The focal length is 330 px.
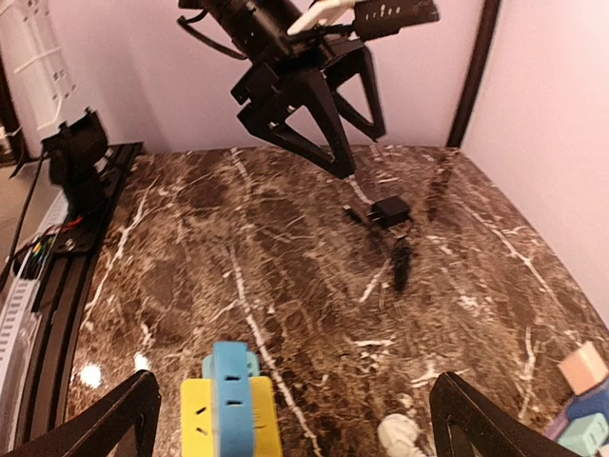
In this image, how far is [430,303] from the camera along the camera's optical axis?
1.178ft

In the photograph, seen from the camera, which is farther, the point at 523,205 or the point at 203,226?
the point at 523,205

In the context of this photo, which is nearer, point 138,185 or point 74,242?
point 74,242

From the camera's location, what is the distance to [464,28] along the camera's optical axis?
547mm

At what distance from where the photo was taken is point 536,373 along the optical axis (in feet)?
0.927

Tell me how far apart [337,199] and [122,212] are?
12.97 inches

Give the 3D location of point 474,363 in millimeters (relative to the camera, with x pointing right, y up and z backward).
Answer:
(195, -145, -299)

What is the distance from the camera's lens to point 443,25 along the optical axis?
1.771 ft

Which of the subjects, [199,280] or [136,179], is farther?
[136,179]

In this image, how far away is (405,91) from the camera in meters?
0.636

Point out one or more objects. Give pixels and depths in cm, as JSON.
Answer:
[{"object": "yellow plug", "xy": [197, 419], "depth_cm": 17.0}]

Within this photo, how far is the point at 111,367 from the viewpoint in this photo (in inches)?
10.63

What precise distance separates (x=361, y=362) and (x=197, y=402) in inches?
7.01

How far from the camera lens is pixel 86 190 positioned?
0.392 meters

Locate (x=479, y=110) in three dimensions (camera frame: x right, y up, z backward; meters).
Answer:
(0.423, 0.273, -0.636)

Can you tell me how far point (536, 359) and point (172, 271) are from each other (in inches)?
17.89

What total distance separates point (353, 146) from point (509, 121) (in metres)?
0.342

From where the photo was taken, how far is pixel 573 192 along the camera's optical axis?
417 millimetres
